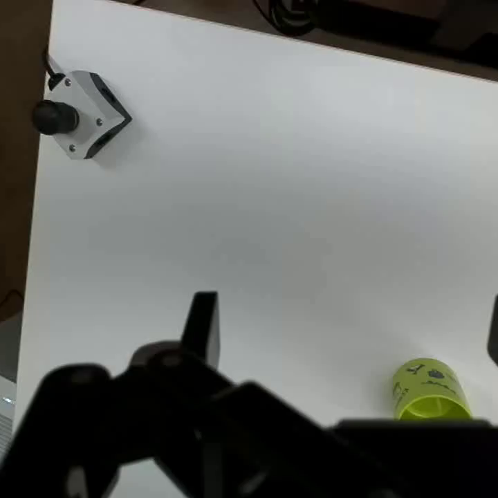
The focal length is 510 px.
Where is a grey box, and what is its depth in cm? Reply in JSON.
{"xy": [90, 115], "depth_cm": 60.1}
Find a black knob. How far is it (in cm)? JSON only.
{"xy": [54, 118], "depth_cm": 56.8}
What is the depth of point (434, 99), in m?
0.57
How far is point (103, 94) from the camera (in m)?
0.62
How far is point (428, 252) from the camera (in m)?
0.61
